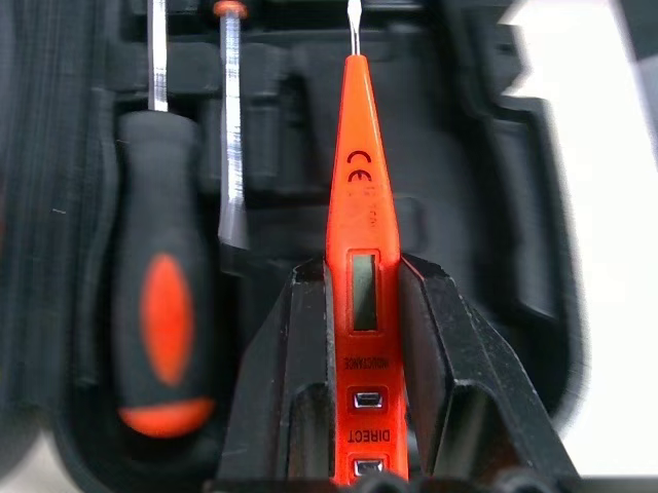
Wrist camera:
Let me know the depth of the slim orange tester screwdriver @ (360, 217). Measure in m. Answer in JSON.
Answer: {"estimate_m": 0.090}
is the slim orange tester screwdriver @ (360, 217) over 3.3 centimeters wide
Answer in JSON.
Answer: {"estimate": false}
